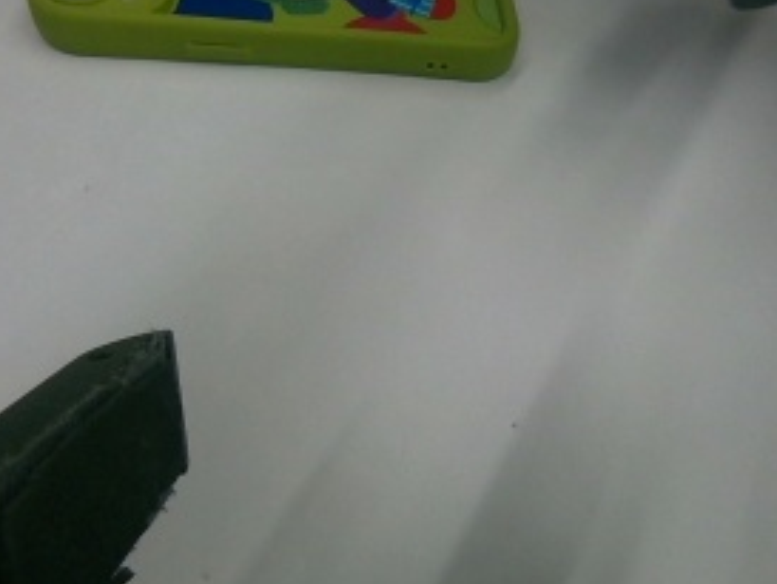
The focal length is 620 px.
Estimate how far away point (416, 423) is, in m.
0.137
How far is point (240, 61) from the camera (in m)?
0.188
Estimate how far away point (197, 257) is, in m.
0.151
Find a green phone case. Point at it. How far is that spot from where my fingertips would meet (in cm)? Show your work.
Where the fingertips would meet: pixel (486, 348), depth ≈ 11.2 cm
Green phone case: pixel (394, 21), depth ≈ 19.5 cm
Forward = object depth − fingertip depth = 19.5 − 11.2 = 8.3 cm
Right of the fingertips ≈ -2.1 cm
Down from the fingertips ≈ -9.9 cm
Total distance = √(forward² + right² + down²) = √(8.3² + (-2.1)² + (-9.9)²) = 13.1 cm
